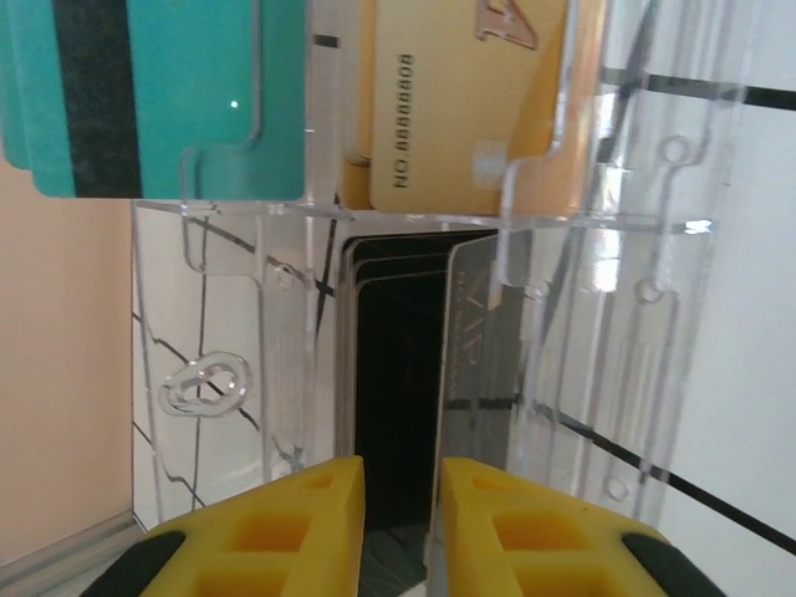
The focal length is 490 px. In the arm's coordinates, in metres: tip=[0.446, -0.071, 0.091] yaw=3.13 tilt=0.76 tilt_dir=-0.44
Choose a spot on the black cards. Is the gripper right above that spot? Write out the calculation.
Black cards: at (398, 374)
Where the gripper would land: (479, 434)
Error right in the picture ≈ -0.011 m
Error up in the picture ≈ 0.016 m
Picture right, in the arm's axes = (cos(yaw), sin(yaw)) = (cos(3.13), sin(3.13)) = (-1.000, 0.012)
Picture up, in the arm's axes = (-sin(yaw), cos(yaw)) = (-0.012, -1.000)
Move = error right × picture right + error up × picture up = -0.011 × (-1.000, 0.012) + 0.016 × (-0.012, -1.000) = (0.011, -0.016) m
Goal = tip + move = (0.446, -0.071) + (0.011, -0.016) = (0.457, -0.087) m
Distance to move = √(0.011² + (-0.016)²) = 0.019 m
Lined up (within 0.02 m)? 0.019 < 0.02, so yes
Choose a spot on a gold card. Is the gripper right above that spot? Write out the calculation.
Gold card: at (460, 112)
Where the gripper would land: (479, 434)
Error right in the picture ≈ -0.002 m
Error up in the picture ≈ 0.070 m
Picture right, in the arm's axes = (cos(yaw), sin(yaw)) = (cos(3.13), sin(3.13)) = (-1.000, 0.012)
Picture up, in the arm's axes = (-sin(yaw), cos(yaw)) = (-0.012, -1.000)
Move = error right × picture right + error up × picture up = -0.002 × (-1.000, 0.012) + 0.070 × (-0.012, -1.000) = (0.001, -0.070) m
Goal = tip + move = (0.446, -0.071) + (0.001, -0.070) = (0.447, -0.141) m
Distance to move = √(0.001² + (-0.070)²) = 0.070 m
Lined up (within 0.02 m)? 0.070 ≥ 0.02, so no
